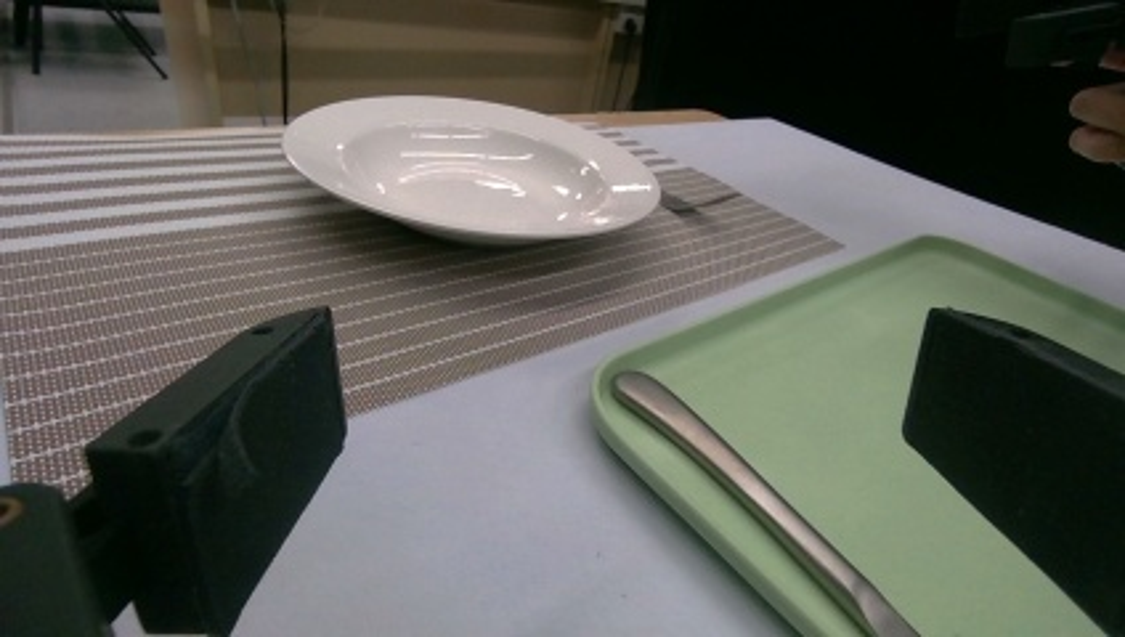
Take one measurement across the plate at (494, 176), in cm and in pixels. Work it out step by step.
Physical span ~ 20.2 cm
Opposite edges: (285, 145), (656, 198)
Apparent span = sqrt((656 - 285)**2 + (198 - 145)**2) = 375 px
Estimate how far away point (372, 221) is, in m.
0.317
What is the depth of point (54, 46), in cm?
265.0
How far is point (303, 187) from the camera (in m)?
0.337
